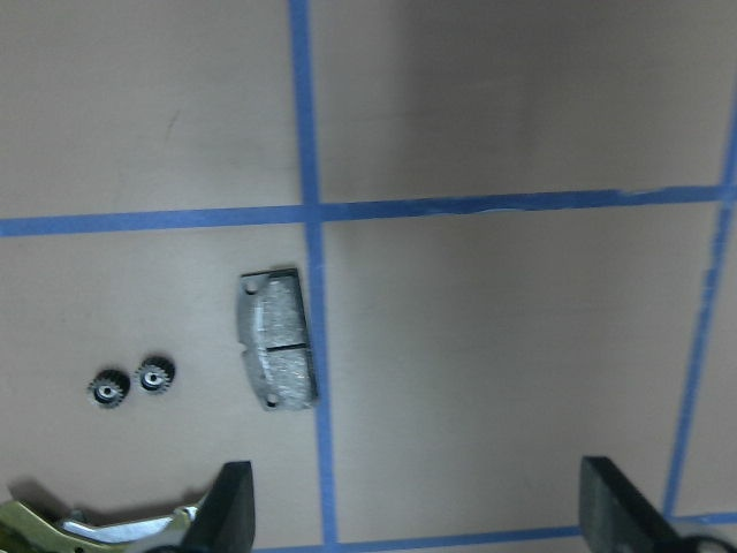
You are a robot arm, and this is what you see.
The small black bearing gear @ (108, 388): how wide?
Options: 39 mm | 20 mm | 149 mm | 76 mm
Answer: 20 mm
